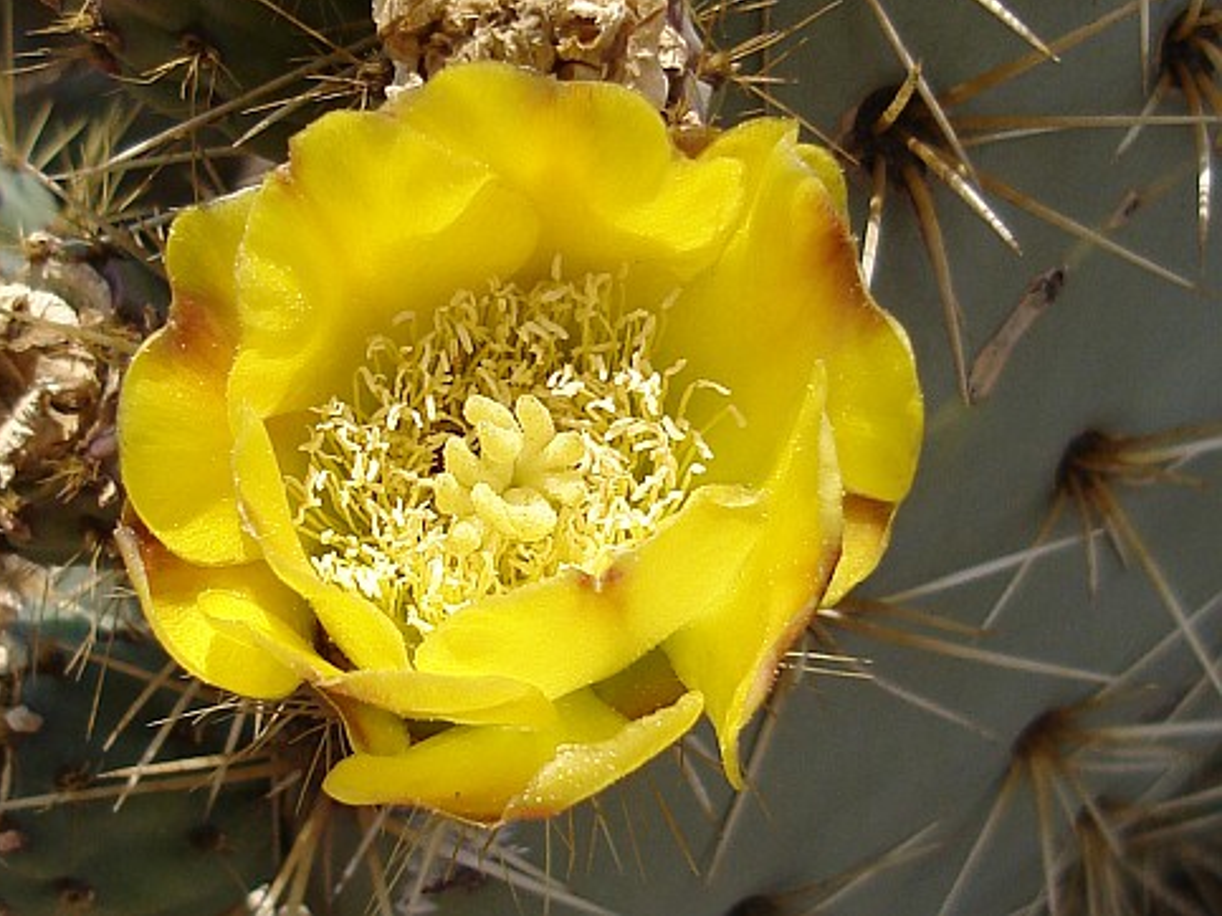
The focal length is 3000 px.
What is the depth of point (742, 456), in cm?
27.8
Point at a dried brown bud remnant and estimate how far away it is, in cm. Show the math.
Pixel: (547, 21)
Endpoints: (373, 6), (697, 34)
Span in pixels = √((697 - 373)² + (34 - 6)²) = 325 px
Real span ≈ 3.0 cm
Distance from the camera = focal length · real span / span in pixels = 3000 · 3.0 / 325 = 27.7 cm
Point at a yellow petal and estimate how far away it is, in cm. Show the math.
Pixel: (767, 583)
Endpoints: (722, 760), (823, 380)
Span in pixels = √((823 - 722)² + (760 - 380)²) = 393 px
Real span ≈ 3.3 cm
Distance from the camera = focal length · real span / span in pixels = 3000 · 3.3 / 393 = 25.2 cm
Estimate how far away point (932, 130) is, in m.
0.308
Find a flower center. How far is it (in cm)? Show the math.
Pixel: (499, 446)
Endpoints: (302, 537), (681, 365)
Span in pixels = √((681 - 302)² + (537 - 365)²) = 416 px
Real span ≈ 3.9 cm
Distance from the camera = focal length · real span / span in pixels = 3000 · 3.9 / 416 = 28.1 cm
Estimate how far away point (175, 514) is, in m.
0.268
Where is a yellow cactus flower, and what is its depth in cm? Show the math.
Pixel: (514, 439)
Endpoints: (127, 560), (894, 325)
Span in pixels = √((894 - 127)² + (560 - 325)²) = 802 px
Real span ≈ 7.2 cm
Distance from the camera = focal length · real span / span in pixels = 3000 · 7.2 / 802 = 26.9 cm
